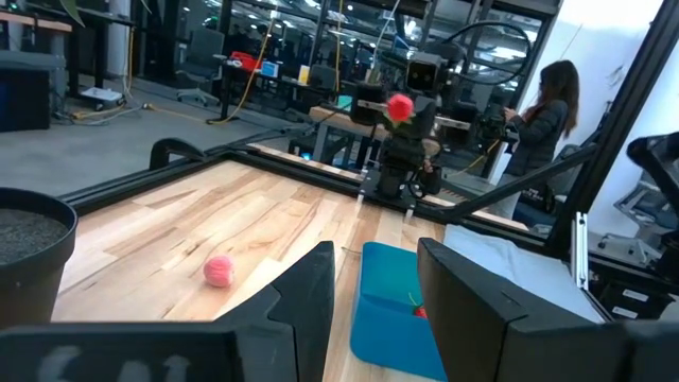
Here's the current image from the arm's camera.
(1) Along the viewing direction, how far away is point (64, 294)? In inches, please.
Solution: 12.2 inches.
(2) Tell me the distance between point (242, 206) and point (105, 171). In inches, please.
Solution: 91.9 inches.
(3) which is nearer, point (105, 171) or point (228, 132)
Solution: Point (105, 171).
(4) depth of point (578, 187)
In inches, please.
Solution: 26.5 inches.
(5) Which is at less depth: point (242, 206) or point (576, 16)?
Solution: Point (242, 206).
